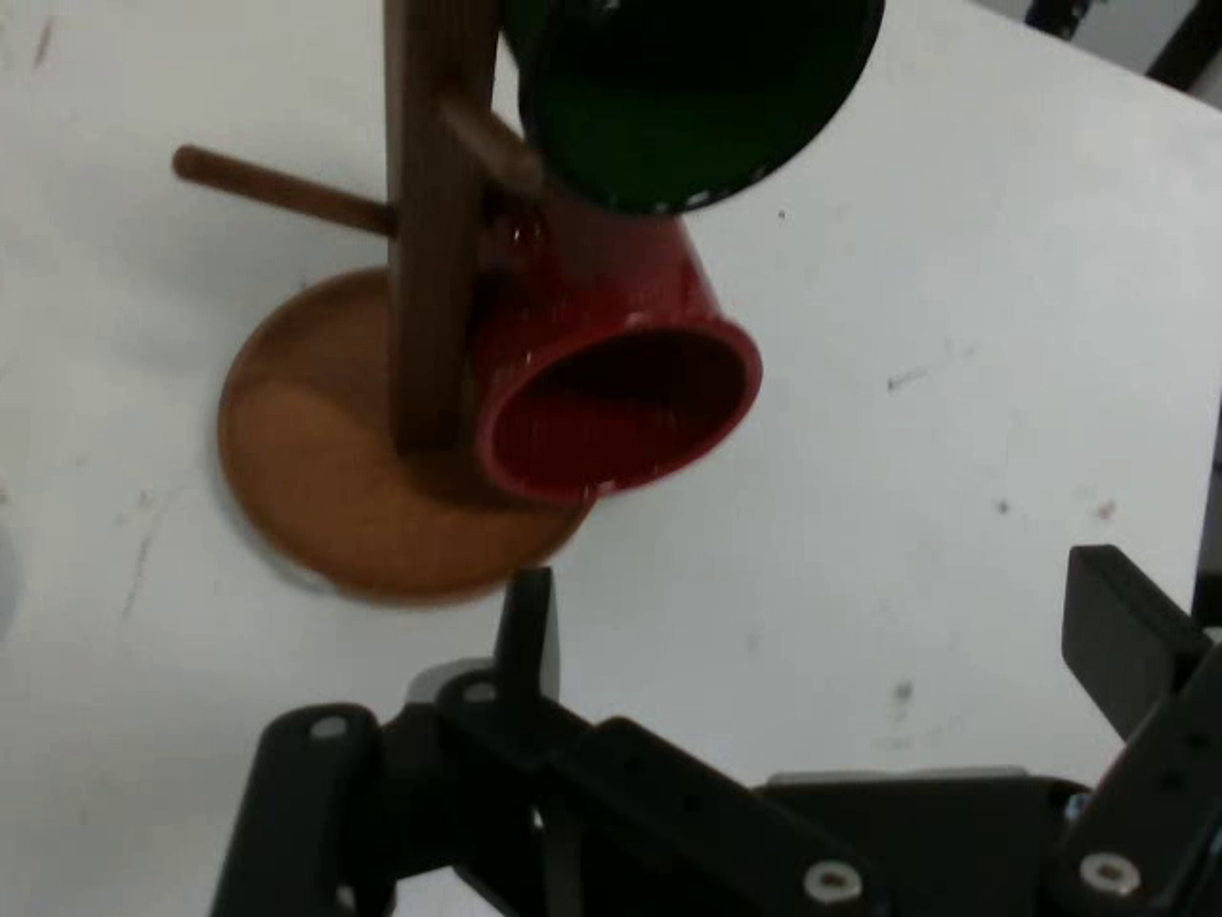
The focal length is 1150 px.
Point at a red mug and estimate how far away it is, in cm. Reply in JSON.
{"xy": [613, 371], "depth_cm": 42.9}
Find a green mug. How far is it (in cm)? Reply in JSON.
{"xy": [659, 104], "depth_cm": 30.8}
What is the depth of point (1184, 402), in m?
0.534
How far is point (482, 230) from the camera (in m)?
0.340
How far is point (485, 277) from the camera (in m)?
0.364
